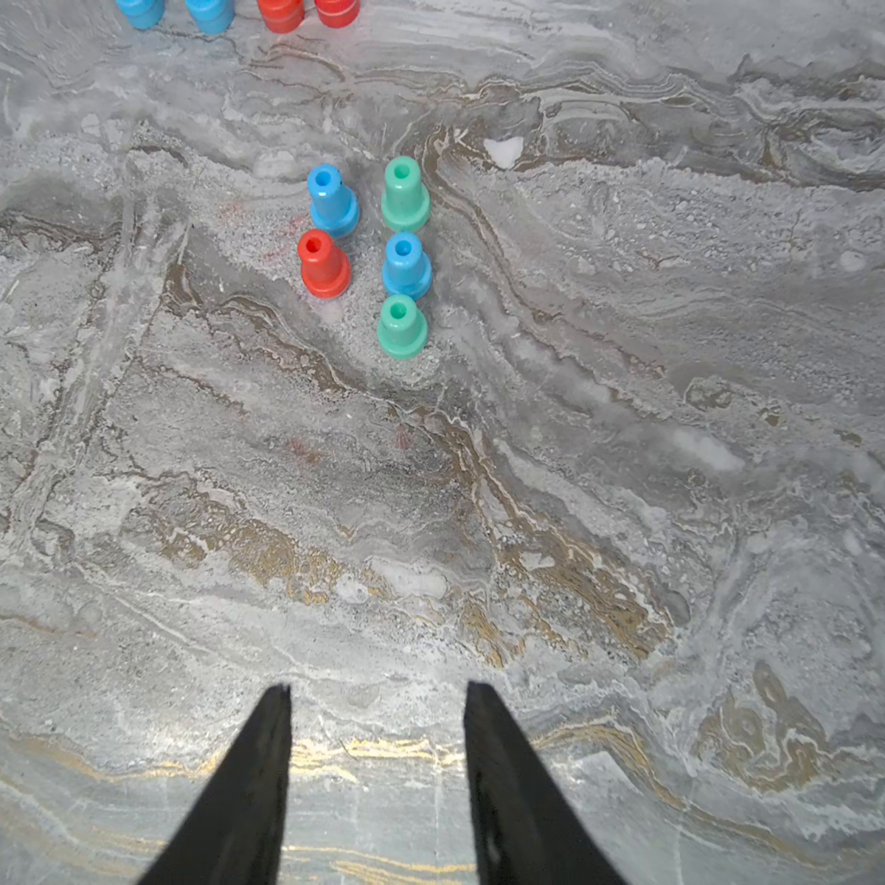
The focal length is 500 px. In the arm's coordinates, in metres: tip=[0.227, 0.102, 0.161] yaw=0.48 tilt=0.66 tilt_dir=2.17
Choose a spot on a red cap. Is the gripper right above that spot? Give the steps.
Red cap: at (323, 259)
Going straight down, the gripper lands at: (415, 605)
Offset right in the image ≈ -0.042 m
Offset up in the image ≈ 0.154 m
Image right, in the arm's axes = (cos(yaw), sin(yaw)) = (cos(0.48), sin(0.48)) = (0.887, 0.462)
Image up, in the arm's axes = (-sin(yaw), cos(yaw)) = (-0.462, 0.887)
Move = offset right × image right + offset up × image up = -0.042 × (0.887, 0.462) + 0.154 × (-0.462, 0.887) = (-0.108, 0.117) m
Target = tip + move = (0.227, 0.102) + (-0.108, 0.117) = (0.119, 0.219) m
Distance to move = √((-0.108)² + 0.117²) = 0.159 m
Lined up (within 0.02 m)? 0.159 ≥ 0.02, so no
